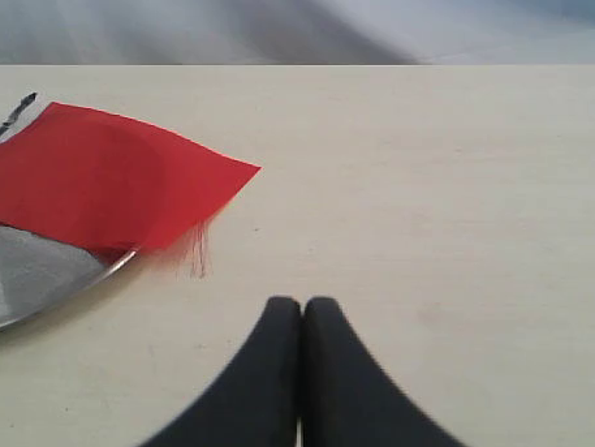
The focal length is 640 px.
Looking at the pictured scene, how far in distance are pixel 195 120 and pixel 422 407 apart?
350 mm

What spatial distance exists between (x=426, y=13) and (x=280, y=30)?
0.250 m

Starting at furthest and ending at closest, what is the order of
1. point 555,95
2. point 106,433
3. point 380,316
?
1. point 555,95
2. point 380,316
3. point 106,433

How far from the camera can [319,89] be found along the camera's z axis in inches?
24.72

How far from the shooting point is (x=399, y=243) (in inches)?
16.87

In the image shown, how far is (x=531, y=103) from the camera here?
23.20 inches

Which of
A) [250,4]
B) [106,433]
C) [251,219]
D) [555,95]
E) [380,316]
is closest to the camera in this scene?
[106,433]

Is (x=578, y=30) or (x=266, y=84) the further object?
(x=578, y=30)

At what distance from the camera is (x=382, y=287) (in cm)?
39.4

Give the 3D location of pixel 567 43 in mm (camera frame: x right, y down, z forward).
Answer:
(459, -307, 1094)

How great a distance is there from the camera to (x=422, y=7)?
3.501ft

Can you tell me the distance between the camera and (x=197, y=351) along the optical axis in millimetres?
355

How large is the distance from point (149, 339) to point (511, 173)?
0.296m

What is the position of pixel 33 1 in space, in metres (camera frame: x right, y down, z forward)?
(-0.468, -0.392, 1.113)

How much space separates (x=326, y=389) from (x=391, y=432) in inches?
0.52

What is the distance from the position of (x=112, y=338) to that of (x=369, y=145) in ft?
0.886

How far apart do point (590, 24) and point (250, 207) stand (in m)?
0.870

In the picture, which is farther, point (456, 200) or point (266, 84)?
point (266, 84)

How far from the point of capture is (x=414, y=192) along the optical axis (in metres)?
0.476

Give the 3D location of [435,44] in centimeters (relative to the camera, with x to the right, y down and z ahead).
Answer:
(23.9, -30.9, 110.0)

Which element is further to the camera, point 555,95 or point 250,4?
point 250,4

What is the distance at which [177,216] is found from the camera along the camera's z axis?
436mm

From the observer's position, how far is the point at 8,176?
18.74 inches
